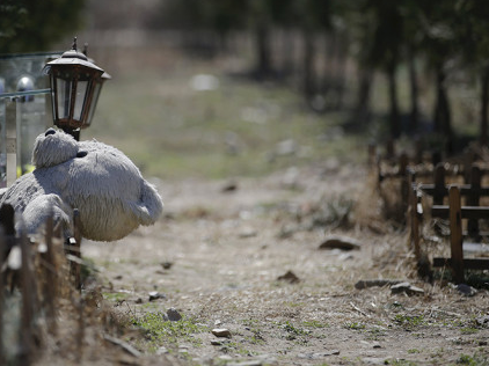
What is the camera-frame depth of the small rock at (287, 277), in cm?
1918.7
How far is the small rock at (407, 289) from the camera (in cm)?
1692.2
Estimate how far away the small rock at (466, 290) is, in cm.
1667.2
